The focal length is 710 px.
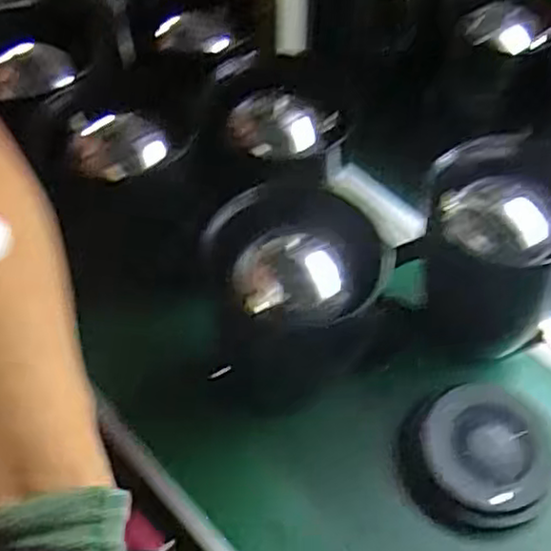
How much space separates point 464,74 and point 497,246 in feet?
0.88

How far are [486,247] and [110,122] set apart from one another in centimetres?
32.6

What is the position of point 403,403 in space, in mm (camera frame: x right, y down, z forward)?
(112, 111, 613)

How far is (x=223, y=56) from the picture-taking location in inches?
23.86

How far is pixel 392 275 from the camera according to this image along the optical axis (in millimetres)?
600

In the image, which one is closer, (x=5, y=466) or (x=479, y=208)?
(x=5, y=466)

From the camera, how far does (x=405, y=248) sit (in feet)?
1.95

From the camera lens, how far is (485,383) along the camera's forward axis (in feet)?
2.00

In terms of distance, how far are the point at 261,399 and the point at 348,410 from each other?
3.13 inches

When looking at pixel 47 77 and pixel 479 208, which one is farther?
pixel 47 77

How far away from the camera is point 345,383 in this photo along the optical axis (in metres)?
0.62

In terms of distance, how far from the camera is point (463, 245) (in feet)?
1.82

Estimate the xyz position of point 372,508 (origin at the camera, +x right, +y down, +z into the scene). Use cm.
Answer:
(7.8, 18.6, 56.7)

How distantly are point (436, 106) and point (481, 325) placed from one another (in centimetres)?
27.5

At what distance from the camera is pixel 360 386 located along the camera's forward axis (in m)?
0.62

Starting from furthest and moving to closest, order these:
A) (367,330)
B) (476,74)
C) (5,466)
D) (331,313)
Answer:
1. (476,74)
2. (367,330)
3. (331,313)
4. (5,466)

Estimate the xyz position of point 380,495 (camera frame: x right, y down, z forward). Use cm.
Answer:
(8.5, 17.7, 57.3)

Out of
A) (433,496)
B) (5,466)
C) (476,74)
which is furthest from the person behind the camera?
(476,74)

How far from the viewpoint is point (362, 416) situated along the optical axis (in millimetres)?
608

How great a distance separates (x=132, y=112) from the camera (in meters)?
0.60

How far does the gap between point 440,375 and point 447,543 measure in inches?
5.54

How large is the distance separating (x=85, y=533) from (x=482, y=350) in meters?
0.40

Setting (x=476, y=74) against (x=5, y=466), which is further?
(x=476, y=74)
